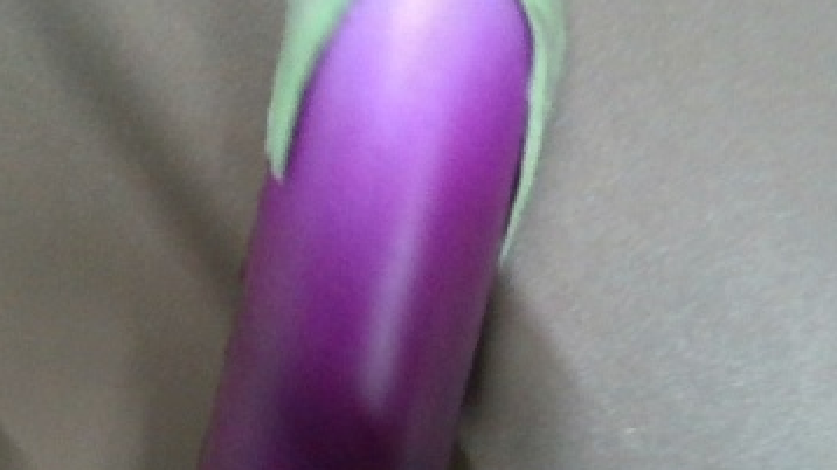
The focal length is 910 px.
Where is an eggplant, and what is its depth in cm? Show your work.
Pixel: (368, 361)
Endpoints: (244, 300), (470, 367)
Size in the image = √((470 - 244)² + (367 - 300)²) = 236 px
Actual size ≈ 3.2 cm
Distance from the camera = focal length × actual size / size in the image = 910 × 3.2 / 236 = 12.3 cm
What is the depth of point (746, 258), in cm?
14.9
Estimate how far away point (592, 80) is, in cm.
14.2
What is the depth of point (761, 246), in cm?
14.9
